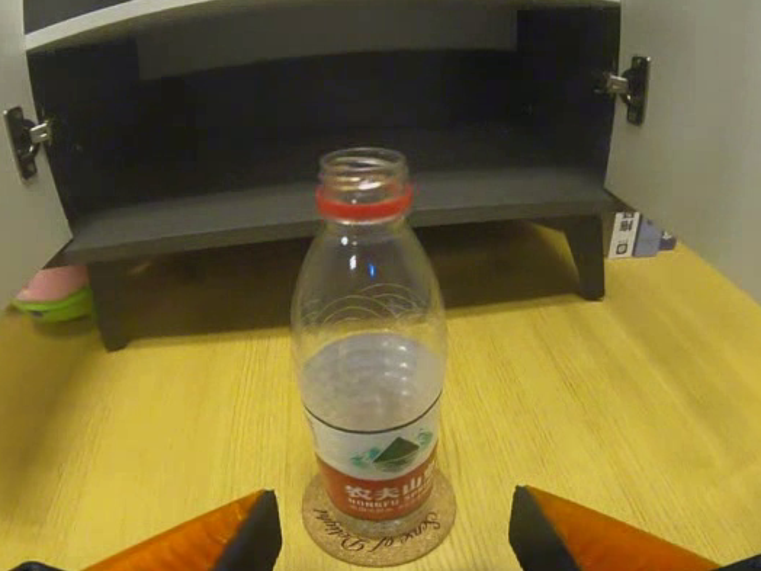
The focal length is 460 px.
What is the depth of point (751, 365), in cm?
33.3
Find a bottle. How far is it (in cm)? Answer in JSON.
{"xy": [368, 336], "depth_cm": 15.1}
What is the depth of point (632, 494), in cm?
24.9
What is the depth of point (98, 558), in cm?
20.8
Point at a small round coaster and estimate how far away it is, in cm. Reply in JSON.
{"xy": [382, 548], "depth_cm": 22.6}
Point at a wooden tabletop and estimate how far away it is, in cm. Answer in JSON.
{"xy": [626, 408], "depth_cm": 31.3}
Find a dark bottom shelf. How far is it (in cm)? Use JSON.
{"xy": [240, 212], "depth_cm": 35.4}
